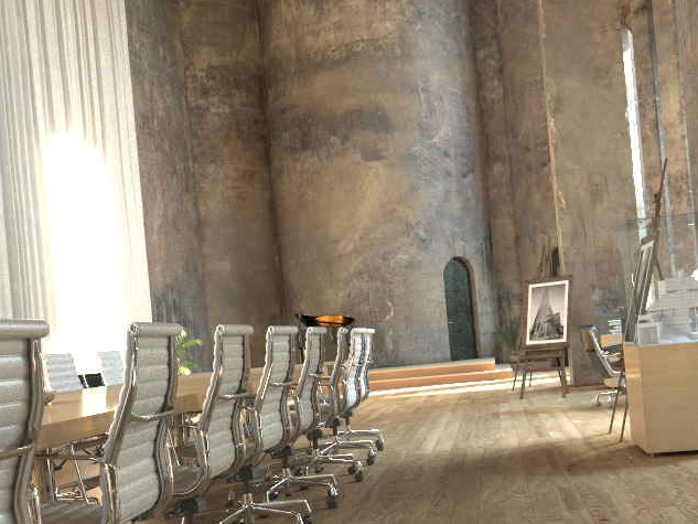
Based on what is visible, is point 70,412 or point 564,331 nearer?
point 70,412

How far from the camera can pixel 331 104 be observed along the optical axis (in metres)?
21.5

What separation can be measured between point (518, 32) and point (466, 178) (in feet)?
11.1

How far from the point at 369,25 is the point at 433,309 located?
6253 mm

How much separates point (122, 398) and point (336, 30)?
19.6m

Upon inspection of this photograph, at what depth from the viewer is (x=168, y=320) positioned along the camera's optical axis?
1909cm

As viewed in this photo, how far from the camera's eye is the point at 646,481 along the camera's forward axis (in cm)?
530

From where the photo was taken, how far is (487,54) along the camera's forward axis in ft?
75.3

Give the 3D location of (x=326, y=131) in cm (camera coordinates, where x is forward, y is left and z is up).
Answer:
(2150, 48, 282)

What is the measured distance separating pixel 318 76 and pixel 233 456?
1833cm

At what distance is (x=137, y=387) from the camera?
107 inches

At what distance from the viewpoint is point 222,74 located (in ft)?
74.1

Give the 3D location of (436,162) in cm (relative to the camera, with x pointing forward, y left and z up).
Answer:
(2142, -190, 214)

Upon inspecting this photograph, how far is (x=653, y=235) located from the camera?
56971mm

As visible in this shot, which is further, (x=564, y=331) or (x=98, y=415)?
(x=564, y=331)

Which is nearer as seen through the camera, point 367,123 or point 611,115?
point 611,115

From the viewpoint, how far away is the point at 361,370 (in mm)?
7957

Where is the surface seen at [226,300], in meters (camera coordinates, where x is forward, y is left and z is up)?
(21.93, 2.77, -0.88)

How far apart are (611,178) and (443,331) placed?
7.67m

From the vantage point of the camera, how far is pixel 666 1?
13293mm

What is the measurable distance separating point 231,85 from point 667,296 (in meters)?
14.3

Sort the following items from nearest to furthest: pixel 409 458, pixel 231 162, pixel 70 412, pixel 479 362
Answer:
pixel 70 412
pixel 409 458
pixel 479 362
pixel 231 162

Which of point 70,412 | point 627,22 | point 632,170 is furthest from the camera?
point 627,22
